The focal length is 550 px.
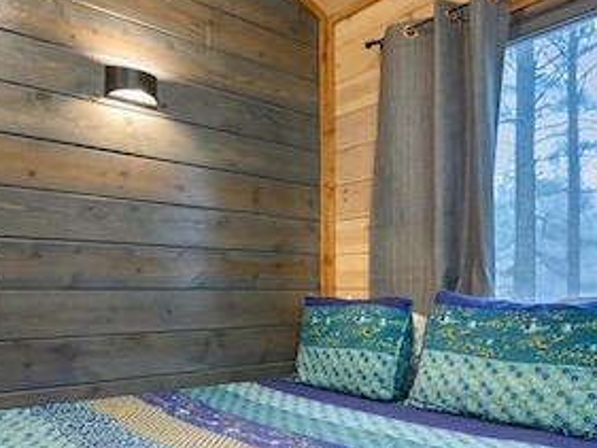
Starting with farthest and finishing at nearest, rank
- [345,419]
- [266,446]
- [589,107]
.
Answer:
[589,107] → [345,419] → [266,446]

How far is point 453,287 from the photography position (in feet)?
6.98

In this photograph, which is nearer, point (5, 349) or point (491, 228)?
point (5, 349)

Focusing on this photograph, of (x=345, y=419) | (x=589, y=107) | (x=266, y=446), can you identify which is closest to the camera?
(x=266, y=446)

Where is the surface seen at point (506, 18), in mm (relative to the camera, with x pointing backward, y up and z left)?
(-2075, 722, -743)

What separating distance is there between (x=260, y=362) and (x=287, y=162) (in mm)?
915

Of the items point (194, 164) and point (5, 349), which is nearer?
point (5, 349)

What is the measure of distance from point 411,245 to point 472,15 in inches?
33.9

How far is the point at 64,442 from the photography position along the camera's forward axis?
4.28 feet

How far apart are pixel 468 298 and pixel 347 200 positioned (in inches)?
38.3

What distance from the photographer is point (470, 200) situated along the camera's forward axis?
2.05 metres

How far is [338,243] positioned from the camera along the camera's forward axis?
265 cm

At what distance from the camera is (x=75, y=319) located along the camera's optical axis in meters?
1.86

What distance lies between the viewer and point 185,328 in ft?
7.02

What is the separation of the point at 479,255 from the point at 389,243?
0.42 meters

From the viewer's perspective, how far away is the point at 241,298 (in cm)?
233

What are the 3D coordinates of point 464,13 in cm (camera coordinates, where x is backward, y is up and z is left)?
(-219, 78, -62)

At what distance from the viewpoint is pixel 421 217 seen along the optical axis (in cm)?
224

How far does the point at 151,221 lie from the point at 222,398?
715 mm

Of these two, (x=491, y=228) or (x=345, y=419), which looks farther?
(x=491, y=228)

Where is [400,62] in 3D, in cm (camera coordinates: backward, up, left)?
(-235, 64, -41)

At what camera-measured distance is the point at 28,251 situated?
5.84 ft

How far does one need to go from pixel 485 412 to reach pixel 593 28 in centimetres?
137
